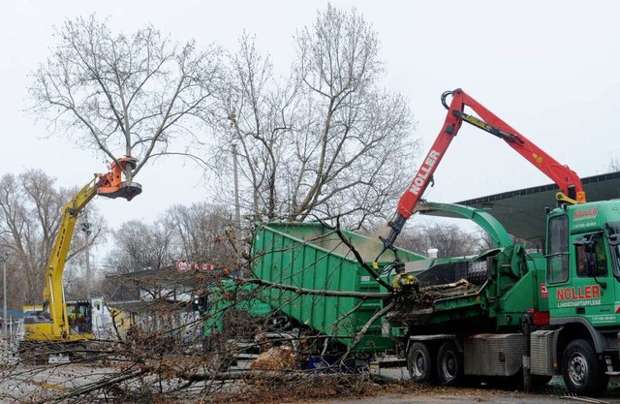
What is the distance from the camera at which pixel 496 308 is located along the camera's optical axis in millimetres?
13133

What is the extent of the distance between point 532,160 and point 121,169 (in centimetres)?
1491

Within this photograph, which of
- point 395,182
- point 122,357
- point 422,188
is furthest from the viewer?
point 395,182

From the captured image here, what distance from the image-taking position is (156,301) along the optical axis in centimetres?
1155

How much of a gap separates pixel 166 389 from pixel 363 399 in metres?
3.01

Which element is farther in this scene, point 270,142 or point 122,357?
point 270,142

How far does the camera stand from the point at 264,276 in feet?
56.0

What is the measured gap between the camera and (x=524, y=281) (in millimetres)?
13086

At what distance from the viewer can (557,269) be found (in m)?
12.2

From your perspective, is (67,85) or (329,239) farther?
(67,85)

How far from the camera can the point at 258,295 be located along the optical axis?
507 inches

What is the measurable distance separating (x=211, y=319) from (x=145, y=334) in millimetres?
1193

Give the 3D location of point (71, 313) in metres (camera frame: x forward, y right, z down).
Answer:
(31.98, -10.22, 4.77)

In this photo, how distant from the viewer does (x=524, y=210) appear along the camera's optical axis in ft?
86.7

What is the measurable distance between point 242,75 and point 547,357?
1759cm

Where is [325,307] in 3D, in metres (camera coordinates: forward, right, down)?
(15.36, 0.31, 2.17)

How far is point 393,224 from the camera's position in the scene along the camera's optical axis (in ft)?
51.9

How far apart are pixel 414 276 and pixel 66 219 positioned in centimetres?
1570

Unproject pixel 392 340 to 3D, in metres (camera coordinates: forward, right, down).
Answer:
(14.84, 1.64, 2.75)

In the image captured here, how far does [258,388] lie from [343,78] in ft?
55.4

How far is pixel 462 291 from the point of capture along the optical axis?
43.9 ft

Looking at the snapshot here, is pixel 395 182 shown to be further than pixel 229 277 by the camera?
Yes

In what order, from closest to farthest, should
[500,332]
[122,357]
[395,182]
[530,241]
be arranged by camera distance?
1. [122,357]
2. [500,332]
3. [395,182]
4. [530,241]
